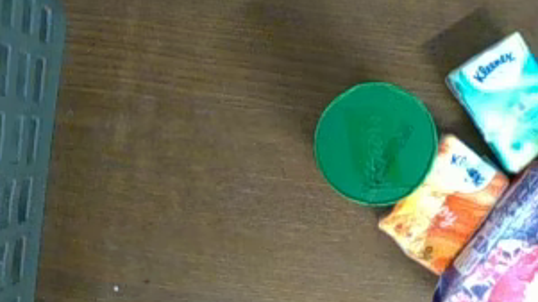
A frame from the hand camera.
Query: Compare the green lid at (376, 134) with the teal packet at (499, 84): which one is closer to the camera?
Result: For the green lid at (376, 134) versus the teal packet at (499, 84), closer to the camera is the green lid.
